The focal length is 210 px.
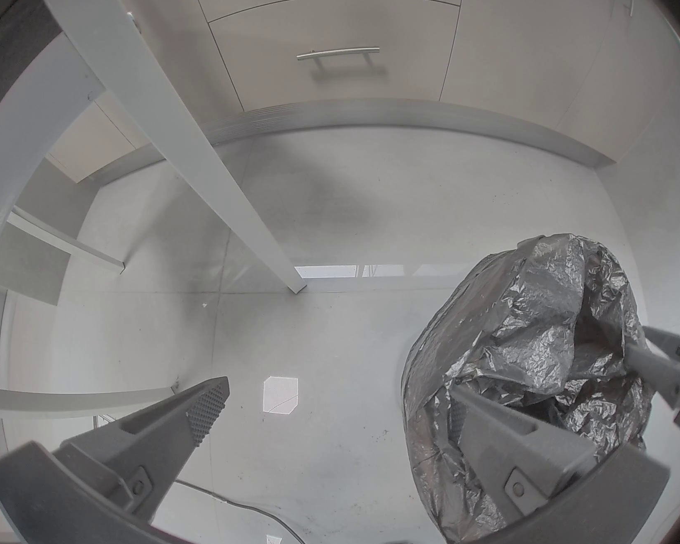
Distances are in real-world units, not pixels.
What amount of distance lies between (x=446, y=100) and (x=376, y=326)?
0.522 metres

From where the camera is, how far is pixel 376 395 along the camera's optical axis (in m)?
0.306

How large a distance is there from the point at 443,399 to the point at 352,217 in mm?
377

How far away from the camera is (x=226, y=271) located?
0.391 m

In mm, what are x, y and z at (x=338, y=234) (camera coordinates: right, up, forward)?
(-2, 72, 410)

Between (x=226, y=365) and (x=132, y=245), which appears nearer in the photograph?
(x=226, y=365)

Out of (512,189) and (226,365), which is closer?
(226,365)

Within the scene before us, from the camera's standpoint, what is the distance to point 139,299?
377 millimetres

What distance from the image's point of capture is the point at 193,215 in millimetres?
448

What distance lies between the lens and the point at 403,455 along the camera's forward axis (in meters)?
0.271

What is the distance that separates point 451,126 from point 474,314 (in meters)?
0.645

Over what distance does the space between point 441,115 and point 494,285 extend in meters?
0.595

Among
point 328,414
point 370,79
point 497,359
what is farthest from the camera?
point 370,79

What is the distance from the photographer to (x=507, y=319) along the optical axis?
0.100m

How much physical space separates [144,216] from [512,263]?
0.761 metres

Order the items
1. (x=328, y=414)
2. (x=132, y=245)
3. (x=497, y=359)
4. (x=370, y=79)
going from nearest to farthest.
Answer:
(x=497, y=359), (x=328, y=414), (x=370, y=79), (x=132, y=245)

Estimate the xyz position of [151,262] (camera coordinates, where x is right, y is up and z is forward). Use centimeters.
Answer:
(-45.1, 2.6, 40.9)

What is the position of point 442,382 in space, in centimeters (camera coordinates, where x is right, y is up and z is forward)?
(4.8, -5.0, 8.8)

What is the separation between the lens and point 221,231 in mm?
427

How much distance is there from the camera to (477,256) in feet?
1.271

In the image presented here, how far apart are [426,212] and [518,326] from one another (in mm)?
367

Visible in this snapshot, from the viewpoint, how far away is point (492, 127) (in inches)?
19.12

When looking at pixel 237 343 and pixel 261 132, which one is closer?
pixel 237 343
